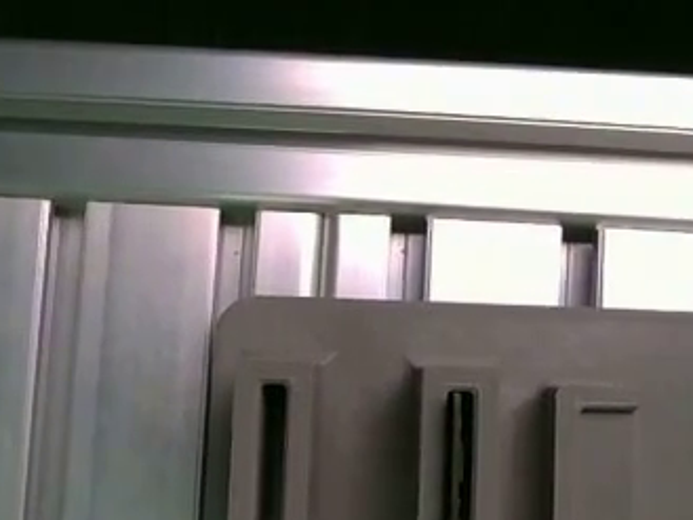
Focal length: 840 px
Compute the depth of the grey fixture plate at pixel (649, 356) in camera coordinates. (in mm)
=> The camera is 181 millimeters from the grey fixture plate at pixel (649, 356).
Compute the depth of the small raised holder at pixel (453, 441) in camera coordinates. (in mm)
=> The camera is 156 millimeters from the small raised holder at pixel (453, 441).
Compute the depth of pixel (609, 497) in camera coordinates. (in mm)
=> The camera is 169 millimeters from pixel (609, 497).
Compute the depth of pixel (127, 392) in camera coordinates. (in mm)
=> The camera is 187 millimeters from pixel (127, 392).
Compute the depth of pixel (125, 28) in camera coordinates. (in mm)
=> The camera is 1017 millimeters from pixel (125, 28).
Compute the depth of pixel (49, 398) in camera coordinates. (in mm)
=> The camera is 187 millimeters from pixel (49, 398).
